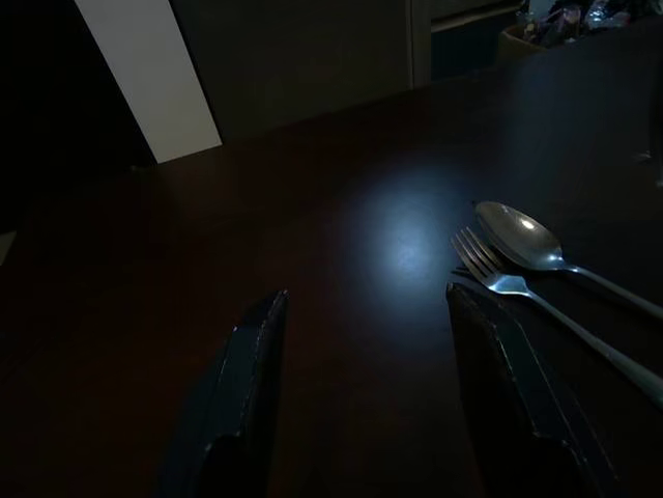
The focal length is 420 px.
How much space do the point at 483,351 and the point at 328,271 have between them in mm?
199

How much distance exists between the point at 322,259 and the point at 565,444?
234 millimetres

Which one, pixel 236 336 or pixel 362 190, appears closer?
pixel 236 336

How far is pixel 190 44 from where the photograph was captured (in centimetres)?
81.6

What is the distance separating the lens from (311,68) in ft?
2.92

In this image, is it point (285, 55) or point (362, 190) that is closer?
point (362, 190)

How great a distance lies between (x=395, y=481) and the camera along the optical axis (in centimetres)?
16.7

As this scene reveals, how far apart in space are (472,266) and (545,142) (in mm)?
169

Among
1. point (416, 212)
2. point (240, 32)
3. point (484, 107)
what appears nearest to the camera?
point (416, 212)

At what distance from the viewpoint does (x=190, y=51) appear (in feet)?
2.71

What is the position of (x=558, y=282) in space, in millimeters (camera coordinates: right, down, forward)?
(129, 20, 240)

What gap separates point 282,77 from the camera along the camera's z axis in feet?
2.91

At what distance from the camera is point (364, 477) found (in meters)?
0.17

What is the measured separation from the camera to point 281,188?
15.06 inches

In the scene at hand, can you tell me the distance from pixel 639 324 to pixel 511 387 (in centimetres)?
18.4

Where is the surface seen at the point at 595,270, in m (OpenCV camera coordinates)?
(0.150, 0.013, 0.240)

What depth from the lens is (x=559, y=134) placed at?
14.33 inches

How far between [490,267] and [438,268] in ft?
0.10

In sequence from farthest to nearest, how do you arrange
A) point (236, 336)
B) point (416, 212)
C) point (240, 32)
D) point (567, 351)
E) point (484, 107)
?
point (240, 32) → point (484, 107) → point (416, 212) → point (567, 351) → point (236, 336)

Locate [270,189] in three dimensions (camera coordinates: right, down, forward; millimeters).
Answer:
(-57, -53, 385)

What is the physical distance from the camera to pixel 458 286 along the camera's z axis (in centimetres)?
10.9

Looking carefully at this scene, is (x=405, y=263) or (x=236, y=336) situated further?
(x=405, y=263)

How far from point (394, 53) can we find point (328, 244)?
751 mm
